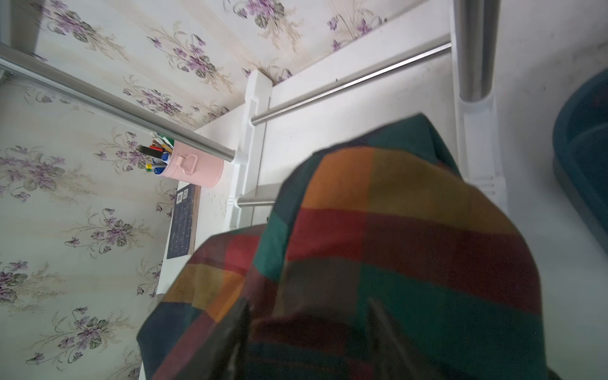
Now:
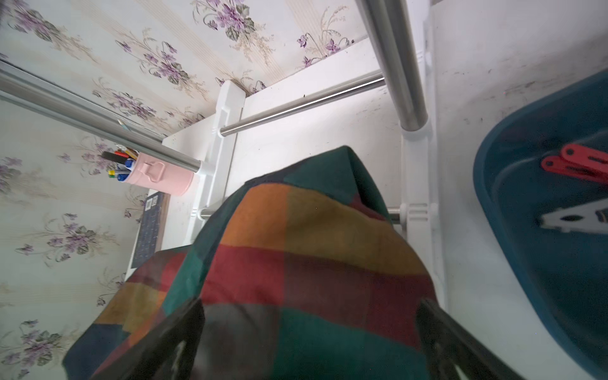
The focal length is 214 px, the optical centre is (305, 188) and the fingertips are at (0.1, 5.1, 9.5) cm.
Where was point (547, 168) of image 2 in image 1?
out of view
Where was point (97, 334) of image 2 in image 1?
[166, 312]
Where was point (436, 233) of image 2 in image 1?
[505, 206]
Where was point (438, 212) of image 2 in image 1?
[505, 185]
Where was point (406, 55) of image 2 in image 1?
[490, 12]
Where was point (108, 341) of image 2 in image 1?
[178, 318]
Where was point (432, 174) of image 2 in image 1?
[496, 147]
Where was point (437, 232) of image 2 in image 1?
[505, 206]
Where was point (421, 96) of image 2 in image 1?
[493, 60]
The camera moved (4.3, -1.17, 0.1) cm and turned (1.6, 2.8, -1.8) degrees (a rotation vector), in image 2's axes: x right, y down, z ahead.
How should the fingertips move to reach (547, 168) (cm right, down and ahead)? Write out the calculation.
Match in image 1: out of view, so can't triangulate
Estimated depth ≈ 17.5 cm
Right of the camera ≈ 19.9 cm
Down from the camera ≈ -1.5 cm
From the fingertips = (right, down, depth) - fingertips = (19.9, -1.5, 17.5) - (0.1, 5.1, 9.5) = (19.8, -6.6, 8.0) cm
Between the fingers? no
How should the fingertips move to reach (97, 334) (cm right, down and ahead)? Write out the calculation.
Match in image 1: (166, 312)
Lens distortion: small
With the camera's turn undone = (166, 312) rotated by (-1.6, -2.8, 1.8) degrees = (144, 320)
Disparity in x = 144 - 97 = 47 px
Pixels from centre = 144 - 305 = -161 px
Depth = (focal length × move right - pixels from centre × move ahead) / disparity = (214 × 4.3 - (-161) × 0.1) / 47 = (920.2 - (-16.1)) / 47 = 936.3 / 47 = 19.9 cm
Right of the camera ≈ -19.5 cm
Down from the camera ≈ 12.7 cm
From the fingertips = (right, down, depth) - fingertips = (-19.5, 12.7, 19.9) - (0.1, 5.1, 9.5) = (-19.6, 7.6, 10.4) cm
Between the fingers? no
